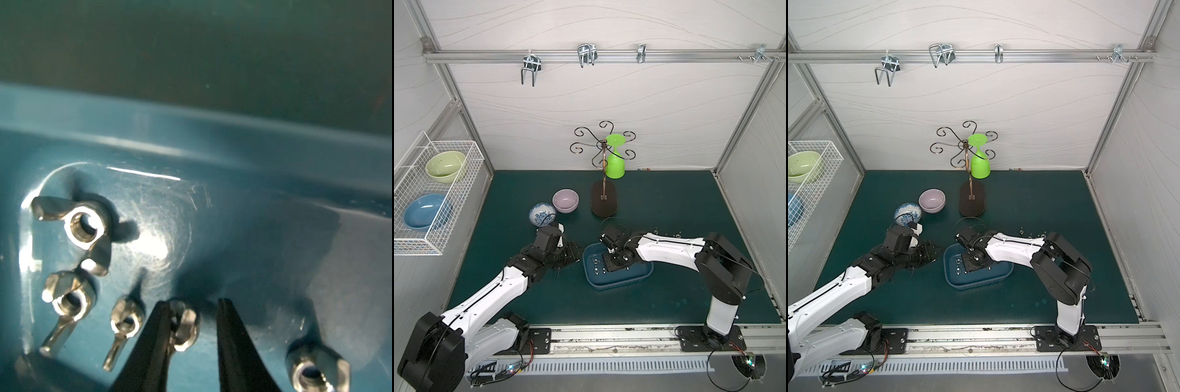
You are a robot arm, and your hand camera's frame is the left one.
Query: The wing nut near x=183, y=325, left or right of the fingertips, and how much?
Result: 0.1 inches left.
